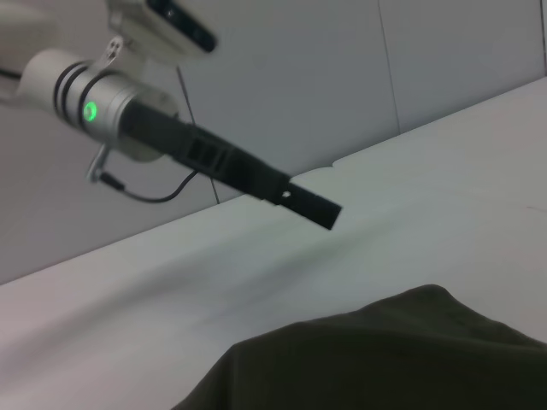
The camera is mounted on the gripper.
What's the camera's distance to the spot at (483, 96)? 110.5 centimeters
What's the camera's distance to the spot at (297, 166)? 93.7 centimeters
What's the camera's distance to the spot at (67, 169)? 76.4 centimeters
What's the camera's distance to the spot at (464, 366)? 33.3 centimeters
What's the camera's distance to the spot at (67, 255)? 78.5 centimeters
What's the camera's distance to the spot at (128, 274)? 67.3 centimeters
